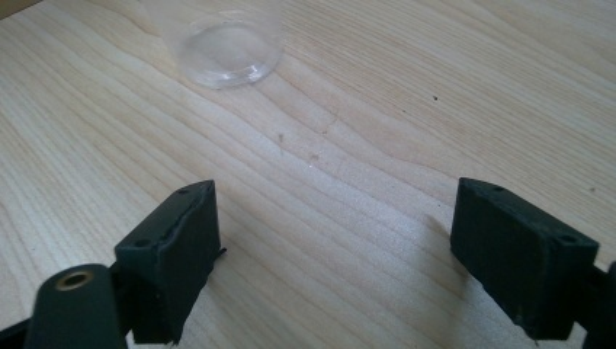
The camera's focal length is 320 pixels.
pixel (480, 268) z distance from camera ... 7.8 centimeters
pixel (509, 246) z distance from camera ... 6.8 centimeters
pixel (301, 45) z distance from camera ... 15.1 centimeters
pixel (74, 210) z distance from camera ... 11.1 centimeters
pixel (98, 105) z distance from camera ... 13.3 centimeters
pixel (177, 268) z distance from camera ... 6.4 centimeters
